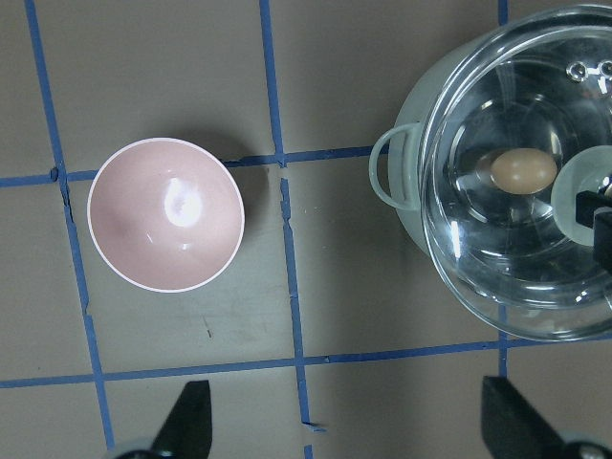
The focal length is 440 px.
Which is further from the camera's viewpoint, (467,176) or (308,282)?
(308,282)

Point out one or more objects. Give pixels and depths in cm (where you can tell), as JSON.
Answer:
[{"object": "glass", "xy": [521, 168]}, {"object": "pink bowl", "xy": [164, 214], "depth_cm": 48.2}]

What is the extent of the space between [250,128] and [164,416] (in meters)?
0.356

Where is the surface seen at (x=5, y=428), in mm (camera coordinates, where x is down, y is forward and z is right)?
(241, 535, -369)

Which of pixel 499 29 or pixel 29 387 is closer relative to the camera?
pixel 499 29

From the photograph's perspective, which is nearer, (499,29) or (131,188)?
(499,29)

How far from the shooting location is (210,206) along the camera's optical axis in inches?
18.79

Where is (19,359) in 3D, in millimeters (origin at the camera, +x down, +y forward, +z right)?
(150, 519, -340)

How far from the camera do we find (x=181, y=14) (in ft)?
1.484

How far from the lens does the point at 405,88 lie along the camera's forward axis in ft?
1.533

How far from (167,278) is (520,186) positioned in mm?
350

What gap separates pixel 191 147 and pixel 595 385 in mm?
535

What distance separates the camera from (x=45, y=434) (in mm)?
537

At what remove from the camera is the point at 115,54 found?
1.506 feet

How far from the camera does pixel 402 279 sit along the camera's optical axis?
50.4 centimetres

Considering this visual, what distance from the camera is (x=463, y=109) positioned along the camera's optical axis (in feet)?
1.396

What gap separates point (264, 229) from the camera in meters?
0.493

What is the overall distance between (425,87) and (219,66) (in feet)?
0.697
